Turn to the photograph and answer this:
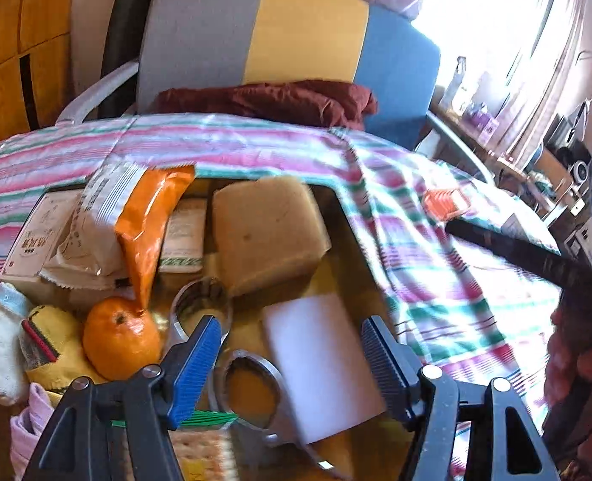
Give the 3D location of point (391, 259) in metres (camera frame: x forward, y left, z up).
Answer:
(0.256, -0.098, -0.020)

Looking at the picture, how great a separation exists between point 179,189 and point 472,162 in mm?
903

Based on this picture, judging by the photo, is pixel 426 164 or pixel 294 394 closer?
pixel 294 394

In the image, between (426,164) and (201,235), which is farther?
(426,164)

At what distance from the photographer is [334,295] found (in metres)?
0.183

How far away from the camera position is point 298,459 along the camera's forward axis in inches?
4.62

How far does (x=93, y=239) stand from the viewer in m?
0.111

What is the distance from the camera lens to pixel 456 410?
0.051 metres

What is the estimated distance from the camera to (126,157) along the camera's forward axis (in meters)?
0.260

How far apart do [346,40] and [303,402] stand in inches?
38.12

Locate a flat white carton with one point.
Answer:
(38, 233)

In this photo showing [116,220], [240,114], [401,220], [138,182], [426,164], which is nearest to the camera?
[116,220]

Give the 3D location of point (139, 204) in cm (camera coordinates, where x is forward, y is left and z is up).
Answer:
(13.1, 9.1, 2.2)

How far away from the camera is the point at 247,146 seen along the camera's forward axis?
31.9 cm

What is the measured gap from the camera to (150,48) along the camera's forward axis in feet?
1.908

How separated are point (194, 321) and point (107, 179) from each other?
113 mm

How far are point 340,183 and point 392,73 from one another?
30.68 inches

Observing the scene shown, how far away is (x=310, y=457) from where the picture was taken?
118 millimetres
